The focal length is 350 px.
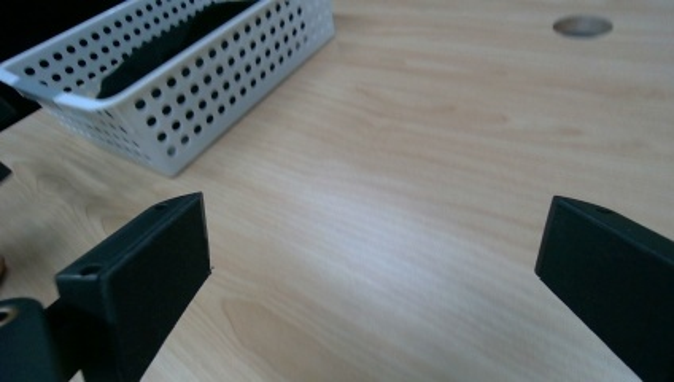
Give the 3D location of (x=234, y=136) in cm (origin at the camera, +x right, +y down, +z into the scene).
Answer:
(-9.4, -5.2, 32.0)

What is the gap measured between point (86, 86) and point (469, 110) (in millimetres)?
406

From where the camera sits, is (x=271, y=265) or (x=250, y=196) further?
(x=250, y=196)

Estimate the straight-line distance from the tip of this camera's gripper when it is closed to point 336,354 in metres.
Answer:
0.097

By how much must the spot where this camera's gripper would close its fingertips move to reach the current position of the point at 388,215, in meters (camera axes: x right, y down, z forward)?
(0.026, 0.007, 0.115)

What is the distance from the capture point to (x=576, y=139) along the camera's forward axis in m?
0.241

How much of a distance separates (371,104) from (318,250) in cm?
15.8

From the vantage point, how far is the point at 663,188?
0.666 feet

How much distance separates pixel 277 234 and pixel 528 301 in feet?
0.498

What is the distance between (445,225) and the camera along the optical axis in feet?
0.703

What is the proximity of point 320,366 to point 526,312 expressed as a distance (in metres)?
0.107

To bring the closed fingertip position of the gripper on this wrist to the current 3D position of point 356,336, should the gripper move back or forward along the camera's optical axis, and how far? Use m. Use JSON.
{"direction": "forward", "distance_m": 0.067}

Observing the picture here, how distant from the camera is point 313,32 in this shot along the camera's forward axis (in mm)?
388

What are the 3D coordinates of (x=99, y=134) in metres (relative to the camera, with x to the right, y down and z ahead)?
(-0.215, -0.052, 0.311)

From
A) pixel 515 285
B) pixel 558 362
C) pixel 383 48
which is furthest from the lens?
pixel 383 48

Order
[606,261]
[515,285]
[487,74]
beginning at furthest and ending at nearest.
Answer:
1. [487,74]
2. [515,285]
3. [606,261]

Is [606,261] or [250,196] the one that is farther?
[250,196]

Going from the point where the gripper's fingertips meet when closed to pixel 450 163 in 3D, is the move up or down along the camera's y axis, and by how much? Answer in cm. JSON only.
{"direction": "up", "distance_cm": 2.9}

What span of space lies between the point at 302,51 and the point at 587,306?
0.368 metres

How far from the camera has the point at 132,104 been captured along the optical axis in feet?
0.797

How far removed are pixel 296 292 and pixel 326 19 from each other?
1.058 feet

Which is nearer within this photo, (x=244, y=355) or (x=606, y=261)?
(x=606, y=261)

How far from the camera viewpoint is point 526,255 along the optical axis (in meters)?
0.191

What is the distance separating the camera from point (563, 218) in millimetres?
73

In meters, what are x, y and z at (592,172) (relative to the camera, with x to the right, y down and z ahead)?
(0.165, -0.012, 0.220)

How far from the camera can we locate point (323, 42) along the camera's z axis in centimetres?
40.7

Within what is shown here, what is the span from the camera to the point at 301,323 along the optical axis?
0.189 metres
